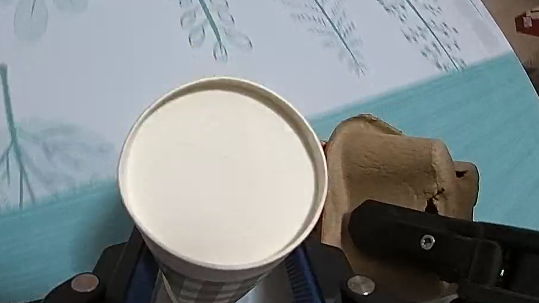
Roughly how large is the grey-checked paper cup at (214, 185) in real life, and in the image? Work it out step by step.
Actual size ≈ 5.0 cm
Opposite edges: (146, 109), (282, 260)
Size in pixels = sqrt((282 - 146)^2 + (260 - 109)^2) = 203 px
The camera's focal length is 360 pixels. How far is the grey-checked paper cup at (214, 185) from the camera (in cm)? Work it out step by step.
Depth = focal length * actual size / size in pixels = 360 * 5.0 / 203 = 8.9 cm
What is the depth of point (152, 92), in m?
0.192
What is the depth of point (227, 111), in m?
0.097
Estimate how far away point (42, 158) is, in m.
0.166
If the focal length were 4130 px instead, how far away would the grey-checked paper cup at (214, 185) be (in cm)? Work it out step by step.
Depth = focal length * actual size / size in pixels = 4130 * 5.0 / 203 = 101.7 cm
